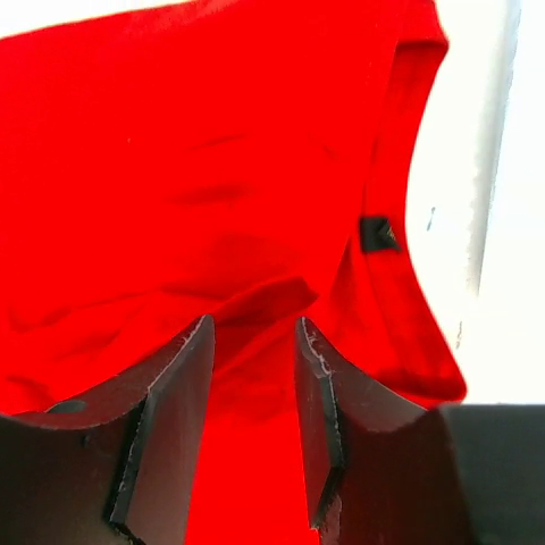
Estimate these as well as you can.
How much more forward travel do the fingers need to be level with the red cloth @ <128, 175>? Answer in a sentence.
The red cloth @ <128, 175> lies ahead of the gripper tips, along the gripper axis, by 81 mm.
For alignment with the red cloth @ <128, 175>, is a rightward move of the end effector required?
nope
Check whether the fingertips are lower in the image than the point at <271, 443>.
Nope.
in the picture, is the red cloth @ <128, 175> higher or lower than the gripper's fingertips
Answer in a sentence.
In the picture, the red cloth @ <128, 175> appears higher than the gripper's fingertips.
